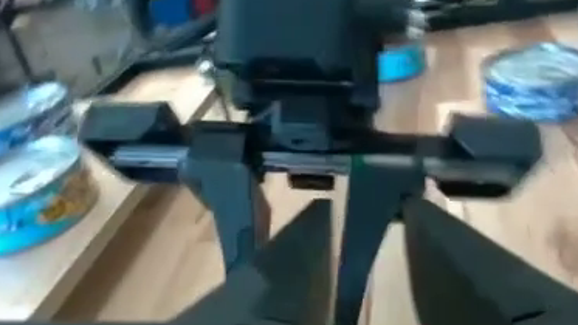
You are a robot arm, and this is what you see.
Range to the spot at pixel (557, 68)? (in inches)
About 15.0 inches.

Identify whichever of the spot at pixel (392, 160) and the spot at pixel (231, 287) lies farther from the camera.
The spot at pixel (392, 160).

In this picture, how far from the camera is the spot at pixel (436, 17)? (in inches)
About 24.2 inches.

